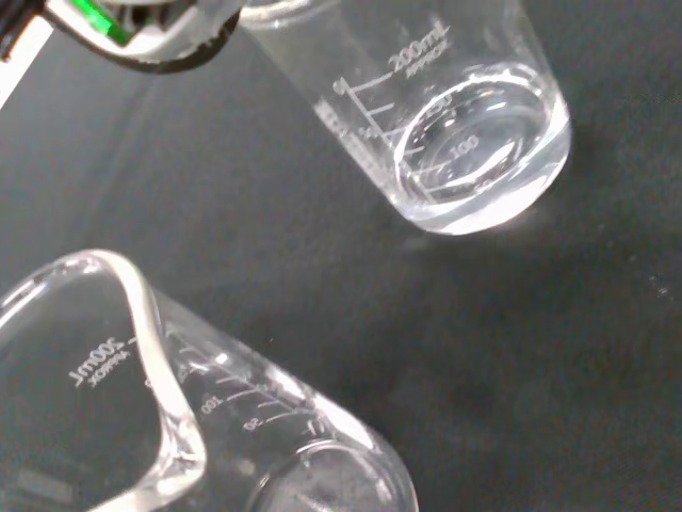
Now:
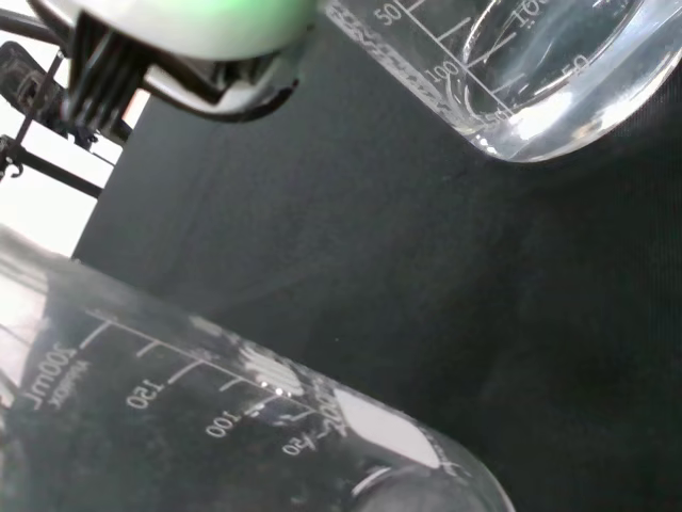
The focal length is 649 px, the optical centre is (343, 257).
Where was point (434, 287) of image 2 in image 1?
[358, 313]
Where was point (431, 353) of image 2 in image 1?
[354, 364]
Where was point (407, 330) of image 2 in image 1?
[335, 343]
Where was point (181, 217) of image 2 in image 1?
[93, 191]
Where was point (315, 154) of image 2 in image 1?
[249, 170]
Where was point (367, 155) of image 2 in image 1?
[300, 186]
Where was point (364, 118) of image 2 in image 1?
[299, 152]
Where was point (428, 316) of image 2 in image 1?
[353, 335]
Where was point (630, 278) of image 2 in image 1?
[500, 335]
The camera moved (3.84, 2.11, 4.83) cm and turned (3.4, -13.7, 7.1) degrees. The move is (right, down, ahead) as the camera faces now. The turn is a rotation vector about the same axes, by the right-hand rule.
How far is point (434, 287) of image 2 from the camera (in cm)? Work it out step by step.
Match in image 1: (358, 313)
Lens distortion: small
Corrected for the turn = (358, 313) rotated by (-3.4, 13.7, -7.1) degrees = (527, 343)
Disparity in x = 527 - 434 = 93 px
Pixels from centre = 527 - 343 = 184 px
Depth = (focal length × move right - pixels from centre × move ahead) / disparity = (649 × 3.84 - 184 × 4.83) / 93 = (2492.16 - 888.72) / 93 = 1603.44 / 93 = 17.2 cm
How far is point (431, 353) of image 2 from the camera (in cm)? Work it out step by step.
Match in image 1: (354, 364)
Lens distortion: small
Corrected for the turn = (354, 364) rotated by (-3.4, 13.7, -7.1) degrees = (530, 396)
Disparity in x = 530 - 431 = 99 px
Pixels from centre = 530 - 343 = 187 px
Depth = (focal length × move right - pixels from centre × move ahead) / disparity = (649 × 3.84 - 187 × 4.83) / 99 = (2492.16 - 903.21) / 99 = 1588.95 / 99 = 16.1 cm
